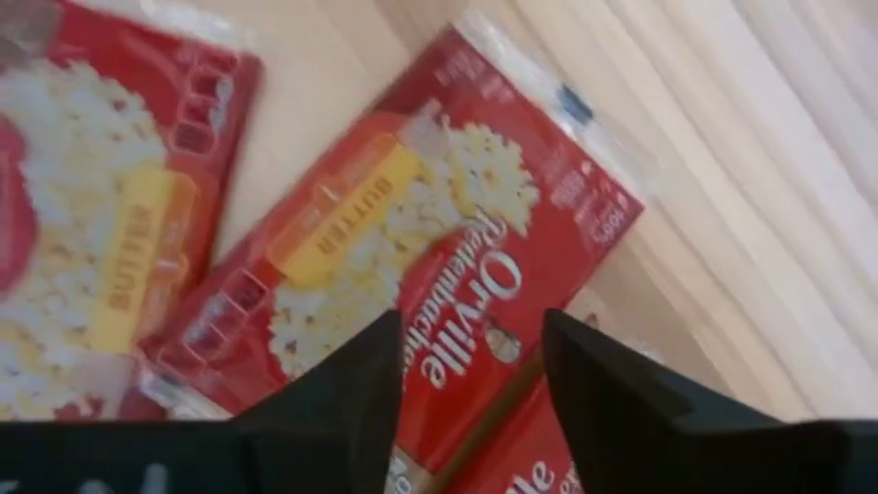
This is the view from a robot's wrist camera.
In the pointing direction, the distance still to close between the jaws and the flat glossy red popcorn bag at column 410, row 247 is 5.5 cm.
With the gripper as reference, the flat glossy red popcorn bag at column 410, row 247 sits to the left.
